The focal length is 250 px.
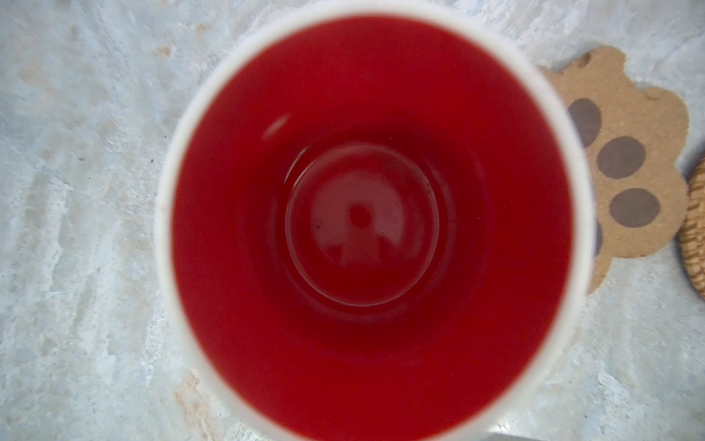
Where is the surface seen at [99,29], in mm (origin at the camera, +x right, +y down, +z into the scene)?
(-145, -108, 145)

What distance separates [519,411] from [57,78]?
0.326 metres

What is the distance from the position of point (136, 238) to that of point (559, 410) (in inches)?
10.38

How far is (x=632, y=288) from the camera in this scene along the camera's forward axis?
13.7cm

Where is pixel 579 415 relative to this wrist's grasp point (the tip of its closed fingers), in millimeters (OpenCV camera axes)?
(134, 50, 47)

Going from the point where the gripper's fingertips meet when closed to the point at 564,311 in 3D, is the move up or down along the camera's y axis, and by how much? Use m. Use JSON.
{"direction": "up", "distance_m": 0.036}

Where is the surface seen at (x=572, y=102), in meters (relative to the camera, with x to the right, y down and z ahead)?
(0.119, -0.061, 0.130)

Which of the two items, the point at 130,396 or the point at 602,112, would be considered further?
the point at 130,396

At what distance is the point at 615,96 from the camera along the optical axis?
129 mm

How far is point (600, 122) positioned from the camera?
0.130 metres

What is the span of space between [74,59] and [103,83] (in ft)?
0.072

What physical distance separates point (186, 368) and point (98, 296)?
0.221ft

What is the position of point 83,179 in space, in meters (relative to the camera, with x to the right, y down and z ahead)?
(-0.158, -0.027, 0.147)

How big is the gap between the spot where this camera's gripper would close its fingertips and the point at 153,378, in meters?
0.133

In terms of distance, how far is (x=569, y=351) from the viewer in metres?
0.140

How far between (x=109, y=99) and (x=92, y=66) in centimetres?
2.1

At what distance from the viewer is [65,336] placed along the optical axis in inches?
5.92

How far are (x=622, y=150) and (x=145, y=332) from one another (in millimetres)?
284

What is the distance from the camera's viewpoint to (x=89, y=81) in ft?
0.478

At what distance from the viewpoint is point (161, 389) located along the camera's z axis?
14.9 cm

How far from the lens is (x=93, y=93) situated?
0.146 meters

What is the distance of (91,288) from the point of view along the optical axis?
14.9 centimetres

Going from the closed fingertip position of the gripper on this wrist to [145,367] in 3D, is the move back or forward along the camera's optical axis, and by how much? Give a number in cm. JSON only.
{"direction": "forward", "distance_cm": 5.5}
